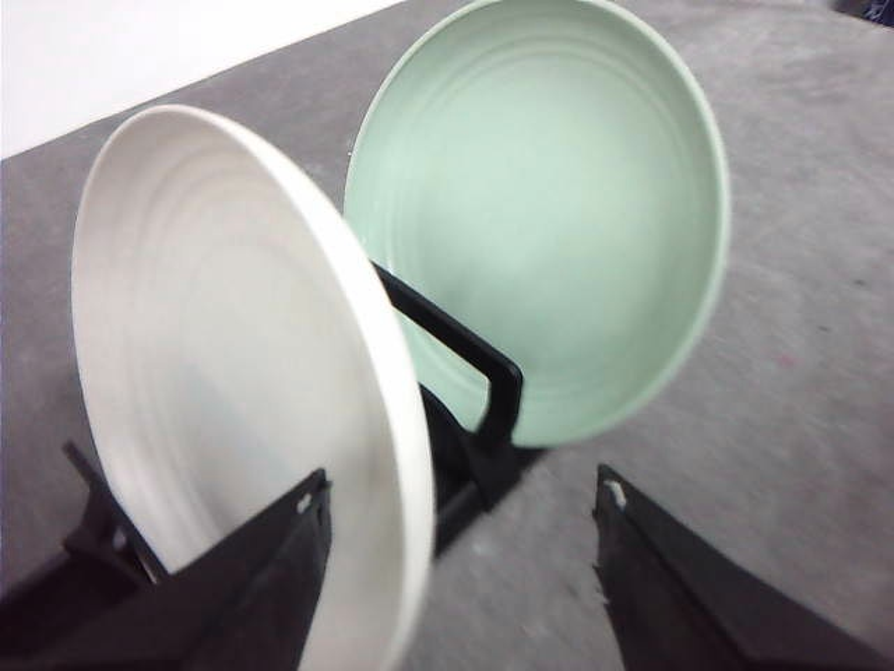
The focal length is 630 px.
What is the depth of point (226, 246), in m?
0.231
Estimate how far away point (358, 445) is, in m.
0.206
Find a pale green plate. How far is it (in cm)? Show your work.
Position in the image: (544, 210)
Endpoints: (427, 31), (683, 360)
Apparent span = sqrt((683 - 427)**2 + (360 - 31)**2) = 417 px
Actual span ~ 19.5 cm
Depth = focal length * actual span / apparent span = 630 * 19.5 / 417 = 29.5 cm
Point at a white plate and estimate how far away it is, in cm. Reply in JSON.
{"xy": [224, 378], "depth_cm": 25.2}
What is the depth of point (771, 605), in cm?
8.0
